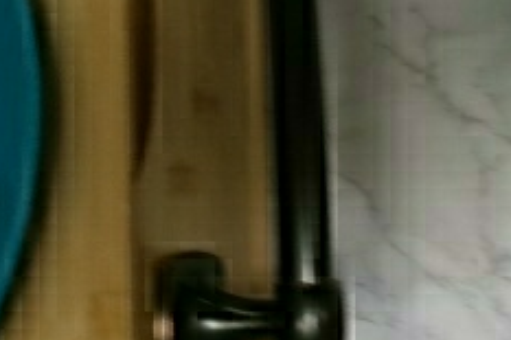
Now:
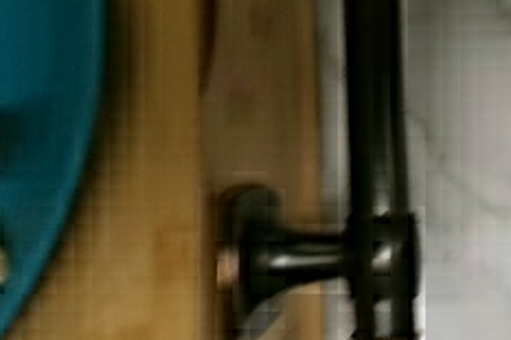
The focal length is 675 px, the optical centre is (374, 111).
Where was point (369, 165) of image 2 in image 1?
[297, 236]
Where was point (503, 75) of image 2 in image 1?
[440, 154]
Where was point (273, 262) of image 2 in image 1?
[206, 326]
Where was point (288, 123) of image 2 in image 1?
[238, 197]
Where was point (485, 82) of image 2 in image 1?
[425, 160]
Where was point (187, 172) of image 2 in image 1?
[124, 241]
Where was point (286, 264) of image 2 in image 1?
[217, 327]
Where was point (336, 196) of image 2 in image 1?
hidden
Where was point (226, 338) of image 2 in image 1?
out of view
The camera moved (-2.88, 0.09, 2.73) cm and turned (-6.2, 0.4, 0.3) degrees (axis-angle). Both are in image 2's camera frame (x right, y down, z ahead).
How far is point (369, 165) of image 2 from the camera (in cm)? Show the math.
Same point in image 1: (297, 236)
Lens distortion: small
Without the rotation = (297, 236) rotated by (6.2, -0.4, -0.3) degrees = (294, 162)
Shift in x = 294 - 369 = -75 px
Pixels from centre = 294 - 374 = -80 px
Depth = (focal length * move right - pixels from centre * move ahead) / shift = (675 * (-2.88) - (-80) * 2.73) / (-75) = (-1944 - (-218.4)) / (-75) = -1725.6 / (-75) = 23.0 cm
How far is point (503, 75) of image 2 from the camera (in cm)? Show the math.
Same point in image 1: (440, 154)
Lens distortion: small
Without the rotation = (440, 154) rotated by (6.2, -0.4, -0.3) degrees = (435, 81)
Shift in x = 435 - 503 = -68 px
Pixels from centre = 435 - 374 = 61 px
Depth = (focal length * move right - pixels from centre * move ahead) / shift = (675 * (-2.88) - 61 * 2.73) / (-68) = (-1944 - 166.53) / (-68) = -2110.53 / (-68) = 31.0 cm
